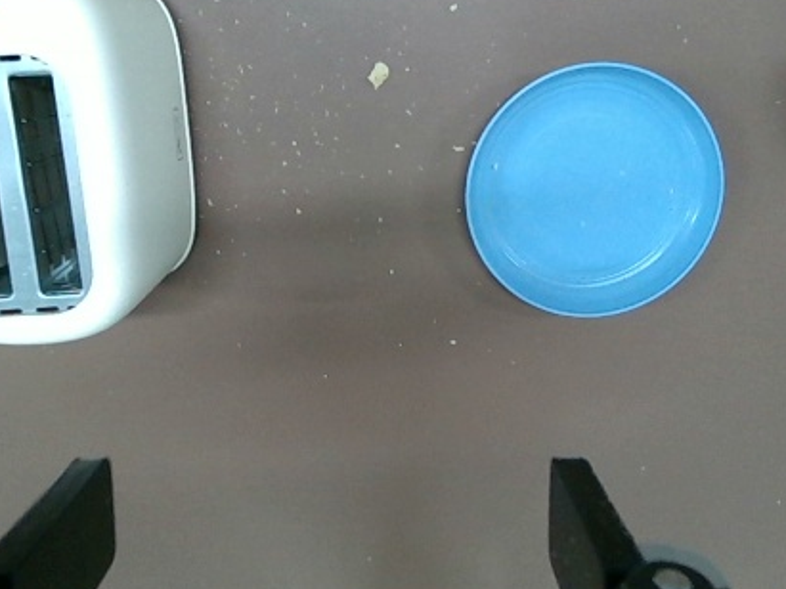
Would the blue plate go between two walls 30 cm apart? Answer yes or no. yes
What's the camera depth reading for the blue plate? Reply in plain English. Roughly 58.3 cm from the viewpoint.
